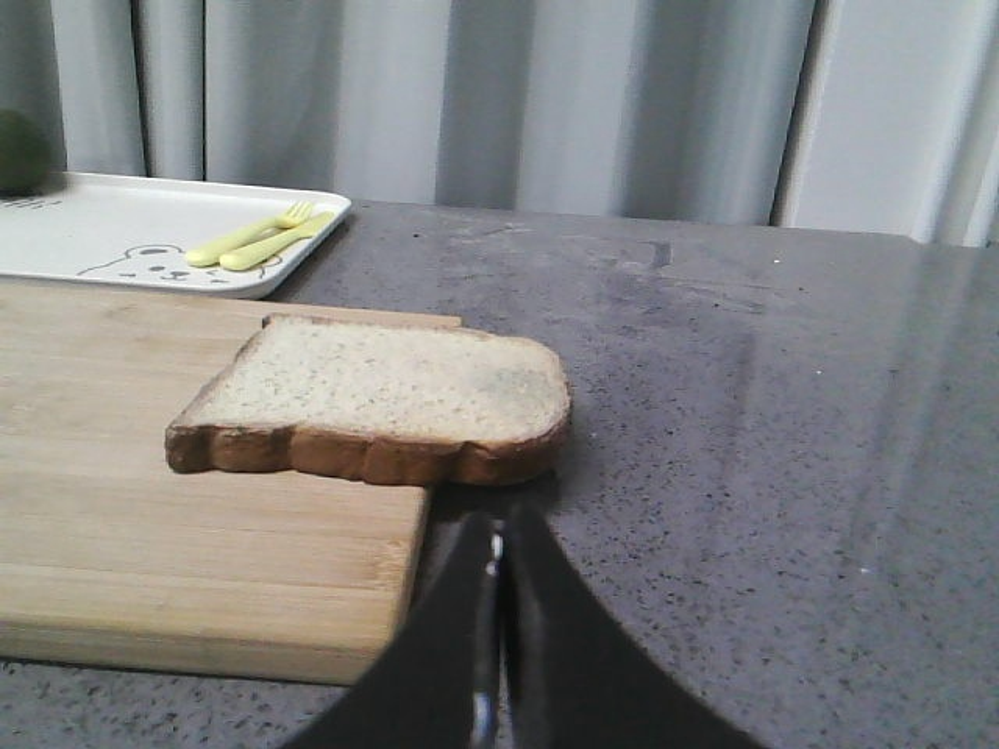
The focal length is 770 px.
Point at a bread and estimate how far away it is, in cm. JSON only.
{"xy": [376, 404], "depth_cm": 28.6}
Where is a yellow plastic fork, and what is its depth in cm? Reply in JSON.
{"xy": [206, 253], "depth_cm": 51.0}
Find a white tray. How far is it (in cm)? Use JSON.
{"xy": [95, 227], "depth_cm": 57.4}
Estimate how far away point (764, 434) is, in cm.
35.1
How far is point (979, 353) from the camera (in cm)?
46.3
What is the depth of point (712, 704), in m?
0.208
